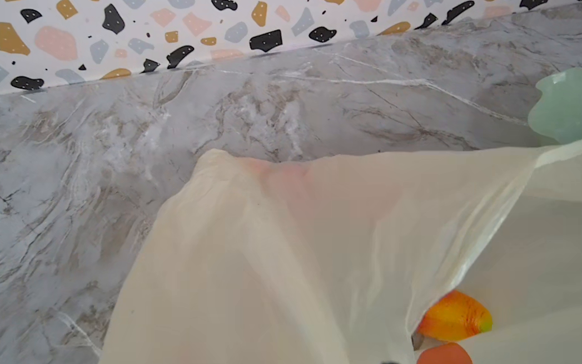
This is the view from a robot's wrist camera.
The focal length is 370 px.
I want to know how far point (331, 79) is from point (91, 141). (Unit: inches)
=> Looks like 14.5 in.
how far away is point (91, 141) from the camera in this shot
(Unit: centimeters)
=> 47.8 cm.
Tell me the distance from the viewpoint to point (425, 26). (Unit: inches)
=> 28.6 in.
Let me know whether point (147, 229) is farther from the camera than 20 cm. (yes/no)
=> Yes.
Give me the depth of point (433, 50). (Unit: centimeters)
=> Close to 65.8 cm.
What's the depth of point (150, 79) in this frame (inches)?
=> Roughly 21.8 in.
